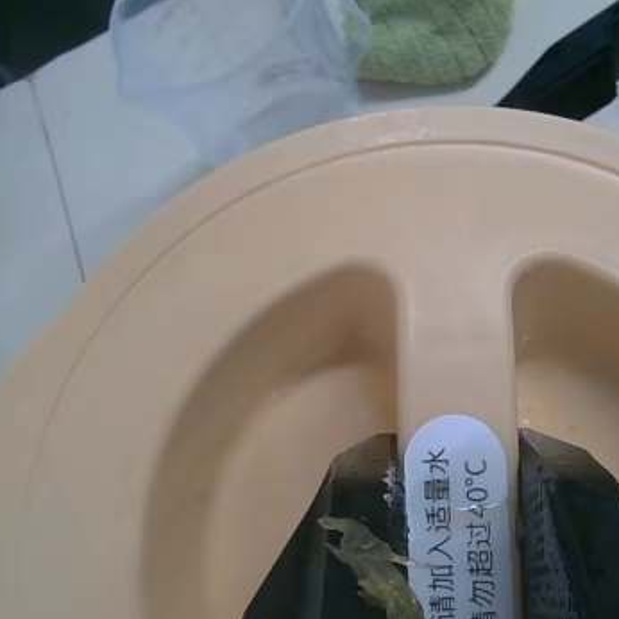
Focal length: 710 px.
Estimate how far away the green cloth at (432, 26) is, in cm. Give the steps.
Physical size ~ 7.1 cm
Endpoints: (373, 26), (508, 26)
Apparent size = 508 - 373 = 135 px
Distance from the camera = focal length * physical size / apparent size = 710 * 7.1 / 135 = 37.3 cm
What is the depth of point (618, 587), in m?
0.066
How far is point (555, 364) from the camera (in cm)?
11.7
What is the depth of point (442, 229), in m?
0.106
